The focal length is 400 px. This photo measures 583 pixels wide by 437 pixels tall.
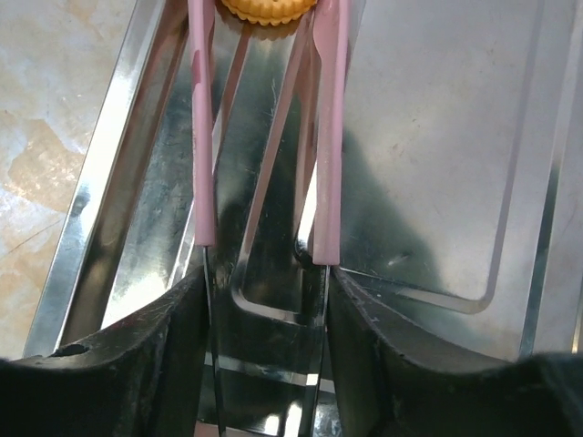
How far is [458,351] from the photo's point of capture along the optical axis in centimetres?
7.7

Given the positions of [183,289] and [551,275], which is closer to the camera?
[183,289]

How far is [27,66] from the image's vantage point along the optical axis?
152mm

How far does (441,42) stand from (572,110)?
0.231ft

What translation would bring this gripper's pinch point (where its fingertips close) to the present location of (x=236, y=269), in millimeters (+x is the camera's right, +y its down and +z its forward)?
(-13, -1, 8)

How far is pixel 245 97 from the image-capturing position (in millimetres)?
164

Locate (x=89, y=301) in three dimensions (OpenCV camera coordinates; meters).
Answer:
(-0.075, 0.031, 0.144)

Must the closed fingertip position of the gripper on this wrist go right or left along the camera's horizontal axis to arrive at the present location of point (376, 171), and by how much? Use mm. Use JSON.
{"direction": "right", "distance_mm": 45}

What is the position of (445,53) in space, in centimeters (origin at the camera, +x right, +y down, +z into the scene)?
(7.0, -7.5, 18.1)

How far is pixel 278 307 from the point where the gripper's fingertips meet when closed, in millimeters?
17

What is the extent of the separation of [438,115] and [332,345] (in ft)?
0.37

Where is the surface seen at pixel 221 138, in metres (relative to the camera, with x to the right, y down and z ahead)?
(-0.029, -0.033, 0.161)

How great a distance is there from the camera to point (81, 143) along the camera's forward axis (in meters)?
0.15

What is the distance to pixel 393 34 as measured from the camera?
0.18 meters

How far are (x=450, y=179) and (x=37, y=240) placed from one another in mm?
171

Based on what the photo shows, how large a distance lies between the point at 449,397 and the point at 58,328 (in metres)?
0.14

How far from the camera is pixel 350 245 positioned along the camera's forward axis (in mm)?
164

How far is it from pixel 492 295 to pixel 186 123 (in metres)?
0.15

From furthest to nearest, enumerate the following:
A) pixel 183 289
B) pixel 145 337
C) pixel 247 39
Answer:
pixel 247 39 > pixel 183 289 > pixel 145 337

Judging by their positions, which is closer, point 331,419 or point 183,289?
point 183,289

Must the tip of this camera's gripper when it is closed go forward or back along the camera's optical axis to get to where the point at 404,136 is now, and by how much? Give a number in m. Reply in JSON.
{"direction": "forward", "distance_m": 0.025}

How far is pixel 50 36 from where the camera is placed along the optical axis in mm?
155

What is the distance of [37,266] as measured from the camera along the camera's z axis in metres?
0.14

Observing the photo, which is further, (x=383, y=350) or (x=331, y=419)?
(x=331, y=419)

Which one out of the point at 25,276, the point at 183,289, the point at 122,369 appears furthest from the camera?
the point at 25,276

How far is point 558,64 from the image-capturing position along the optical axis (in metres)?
0.19

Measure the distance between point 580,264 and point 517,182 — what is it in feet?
0.15
